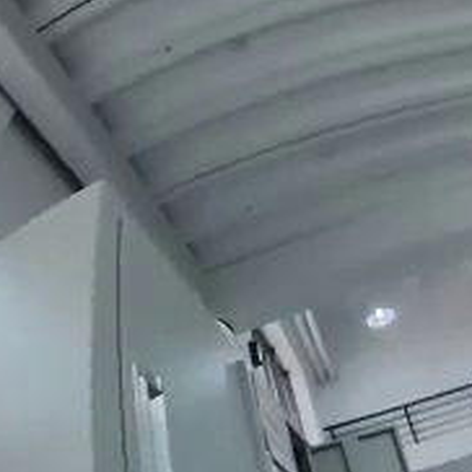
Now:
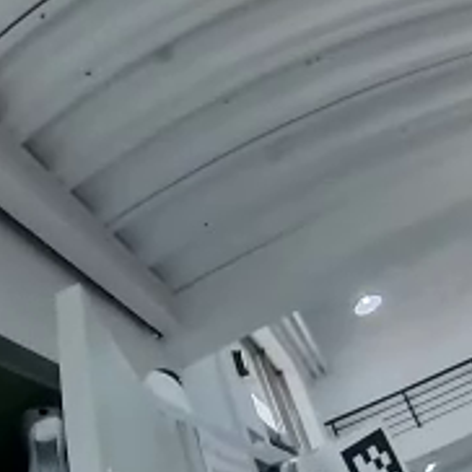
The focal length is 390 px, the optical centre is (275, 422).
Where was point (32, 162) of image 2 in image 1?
[98, 123]
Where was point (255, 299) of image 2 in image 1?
[281, 290]
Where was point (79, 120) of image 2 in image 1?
[149, 92]
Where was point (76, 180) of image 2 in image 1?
[135, 148]
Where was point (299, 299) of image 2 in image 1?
[321, 298]
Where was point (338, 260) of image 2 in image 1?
[369, 262]
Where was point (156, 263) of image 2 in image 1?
[195, 241]
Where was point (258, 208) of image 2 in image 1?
[299, 203]
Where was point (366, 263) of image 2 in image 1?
[391, 270]
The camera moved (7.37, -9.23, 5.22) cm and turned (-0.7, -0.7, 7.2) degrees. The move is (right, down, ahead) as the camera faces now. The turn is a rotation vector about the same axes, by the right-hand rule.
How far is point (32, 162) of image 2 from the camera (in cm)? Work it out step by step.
Match in image 1: (98, 123)
Lens distortion: too large to triangulate
Depth by eye: about 98.5 cm
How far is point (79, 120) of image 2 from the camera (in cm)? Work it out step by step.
Match in image 1: (149, 92)
Lens distortion: too large to triangulate
Depth by eye: about 95.7 cm
